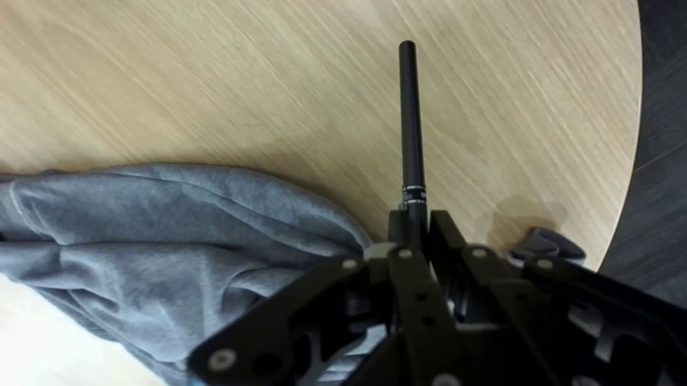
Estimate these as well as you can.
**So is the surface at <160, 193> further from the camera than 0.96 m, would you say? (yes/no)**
No.

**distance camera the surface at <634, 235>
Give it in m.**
1.203

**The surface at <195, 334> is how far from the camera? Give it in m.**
0.375

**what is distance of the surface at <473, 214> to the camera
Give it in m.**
0.381

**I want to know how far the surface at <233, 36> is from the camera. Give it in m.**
0.337

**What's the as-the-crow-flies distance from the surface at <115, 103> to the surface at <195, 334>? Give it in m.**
0.234

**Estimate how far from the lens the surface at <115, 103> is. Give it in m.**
0.375

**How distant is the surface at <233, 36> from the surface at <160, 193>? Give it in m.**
0.171

